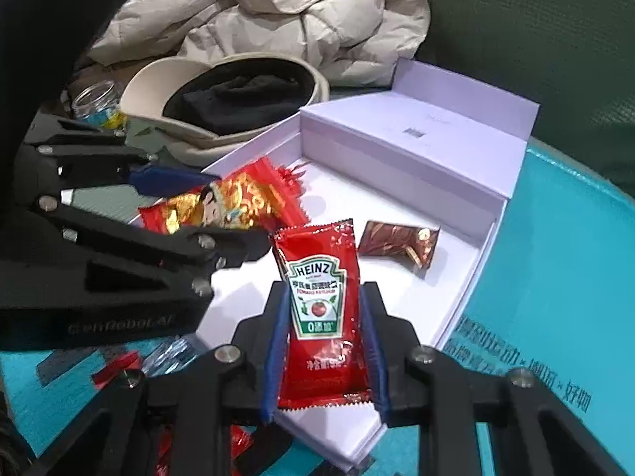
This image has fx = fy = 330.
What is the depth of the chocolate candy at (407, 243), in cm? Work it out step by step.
Physical span ≈ 6.2 cm
Edges: (363, 233), (434, 250)
Span in pixels = sqrt((434 - 363)^2 + (250 - 233)^2) = 73 px
Distance from the camera = focal length * physical span / span in pixels = 330 * 6.2 / 73 = 28.0 cm
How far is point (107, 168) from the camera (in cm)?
13.4
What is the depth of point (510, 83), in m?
0.422
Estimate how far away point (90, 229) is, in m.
0.085
